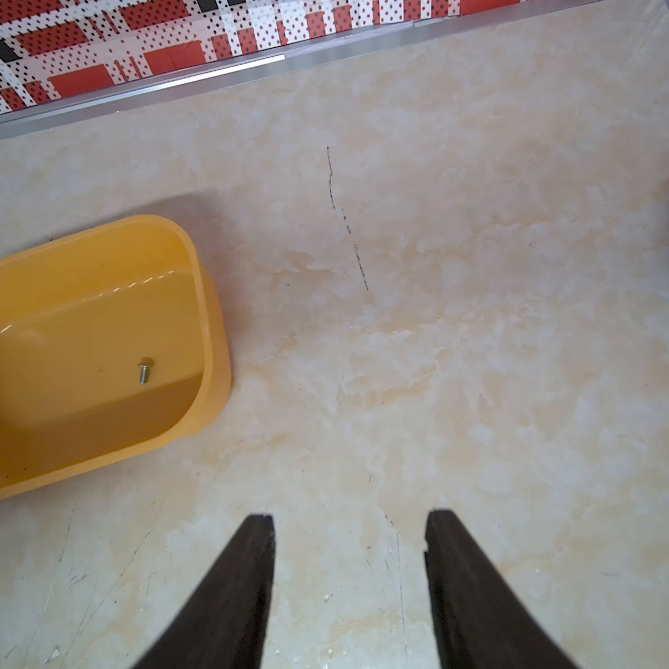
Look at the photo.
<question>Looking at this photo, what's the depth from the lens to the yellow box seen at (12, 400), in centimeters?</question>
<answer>32.4</answer>
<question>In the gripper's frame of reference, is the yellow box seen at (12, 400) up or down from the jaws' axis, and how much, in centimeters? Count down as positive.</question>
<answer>10.7</answer>
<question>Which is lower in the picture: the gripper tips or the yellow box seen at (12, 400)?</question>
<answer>the gripper tips</answer>
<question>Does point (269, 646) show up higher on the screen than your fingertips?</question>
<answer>no</answer>
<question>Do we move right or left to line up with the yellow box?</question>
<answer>left</answer>
